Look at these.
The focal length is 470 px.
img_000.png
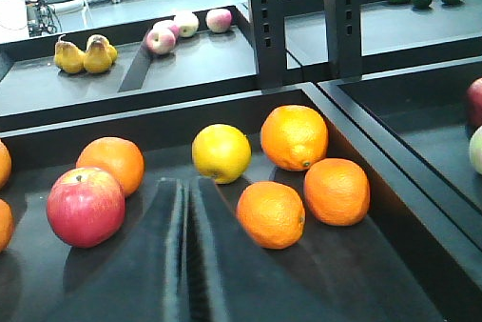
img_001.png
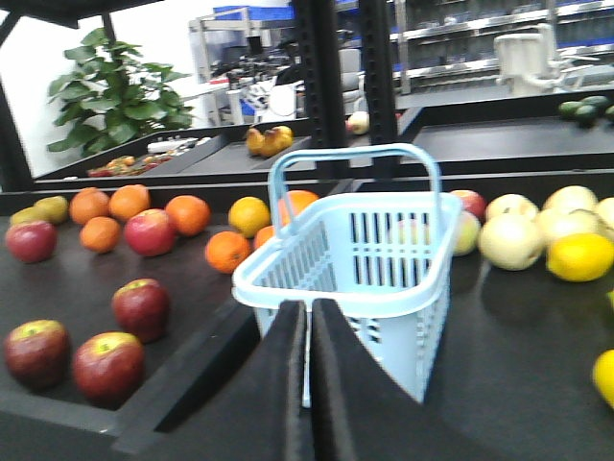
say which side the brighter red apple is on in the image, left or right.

left

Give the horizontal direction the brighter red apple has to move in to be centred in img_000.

right

